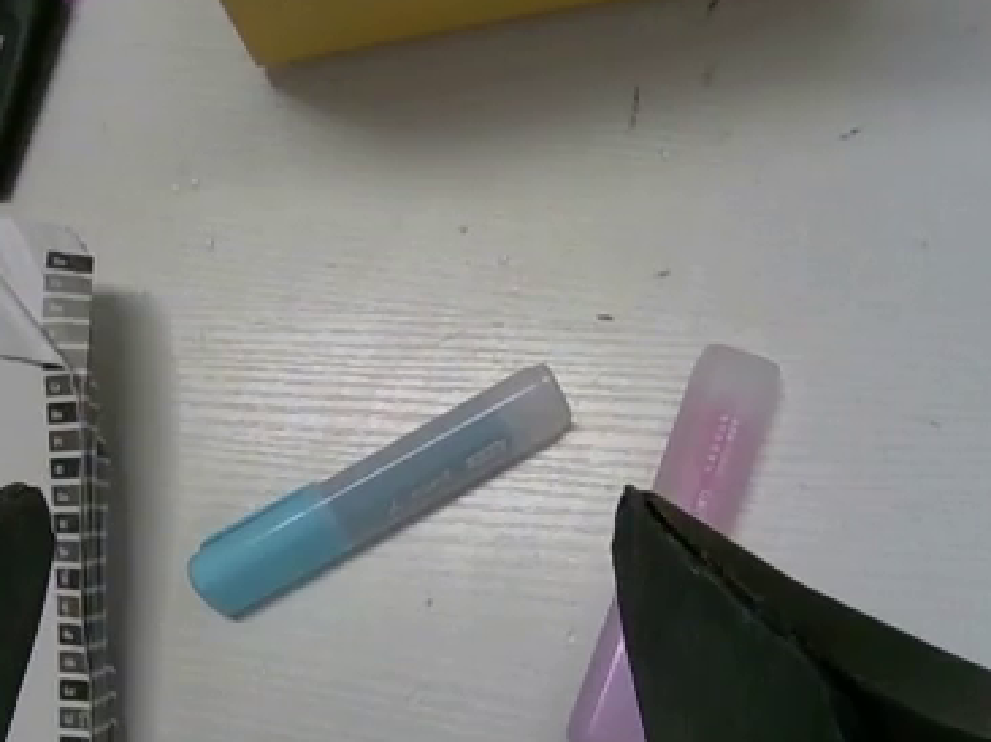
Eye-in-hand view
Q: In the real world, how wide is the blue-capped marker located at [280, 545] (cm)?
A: 2.1 centimetres
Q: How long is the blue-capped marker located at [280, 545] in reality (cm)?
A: 11.6 centimetres
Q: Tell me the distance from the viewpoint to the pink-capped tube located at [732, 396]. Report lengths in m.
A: 0.290 metres
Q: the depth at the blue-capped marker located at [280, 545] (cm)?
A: 29.8 centimetres
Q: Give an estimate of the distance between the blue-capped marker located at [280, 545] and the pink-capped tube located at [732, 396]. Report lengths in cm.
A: 13.2 centimetres
